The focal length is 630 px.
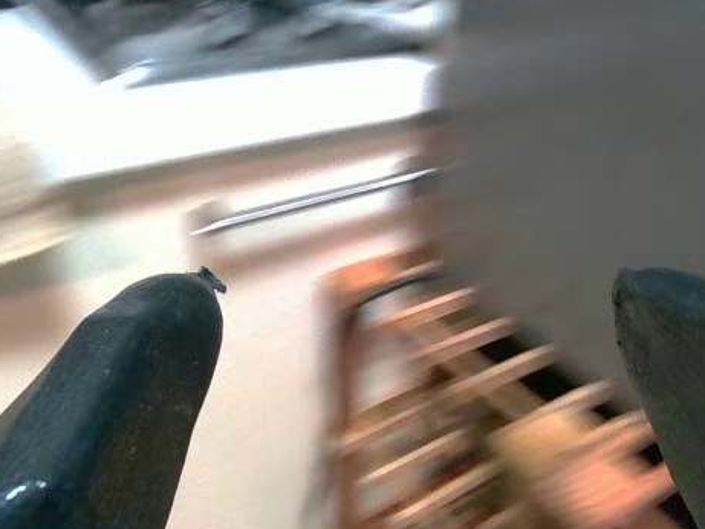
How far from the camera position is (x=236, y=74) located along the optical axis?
0.436 metres

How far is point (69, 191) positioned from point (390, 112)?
0.225 metres

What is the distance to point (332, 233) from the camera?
1.641 ft

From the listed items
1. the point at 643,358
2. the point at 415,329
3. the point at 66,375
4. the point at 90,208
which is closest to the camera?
the point at 66,375

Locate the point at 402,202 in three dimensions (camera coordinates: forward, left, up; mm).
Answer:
(516, -42, 52)

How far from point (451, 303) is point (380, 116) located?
0.163 metres

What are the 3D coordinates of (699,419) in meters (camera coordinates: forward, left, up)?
(0.078, -0.043, -0.019)

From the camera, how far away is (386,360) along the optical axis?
573mm

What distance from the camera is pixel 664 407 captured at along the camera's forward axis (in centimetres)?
8.7

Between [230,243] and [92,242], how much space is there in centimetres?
9.5

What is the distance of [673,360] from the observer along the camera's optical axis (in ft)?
0.273

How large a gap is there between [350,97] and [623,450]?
0.286 m

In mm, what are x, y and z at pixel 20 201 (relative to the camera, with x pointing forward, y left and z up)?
(353, 187, 36)

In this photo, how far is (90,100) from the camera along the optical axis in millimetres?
379

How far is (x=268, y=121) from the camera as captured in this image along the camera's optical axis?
1.374 feet

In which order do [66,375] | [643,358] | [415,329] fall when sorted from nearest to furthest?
[66,375] → [643,358] → [415,329]

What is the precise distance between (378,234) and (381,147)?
3.05 inches

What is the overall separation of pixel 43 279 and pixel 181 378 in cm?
37.0

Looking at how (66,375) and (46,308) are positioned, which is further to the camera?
(46,308)

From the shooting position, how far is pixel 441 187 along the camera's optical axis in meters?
0.502

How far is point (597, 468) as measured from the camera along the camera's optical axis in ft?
1.154

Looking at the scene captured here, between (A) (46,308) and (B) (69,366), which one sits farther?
(A) (46,308)
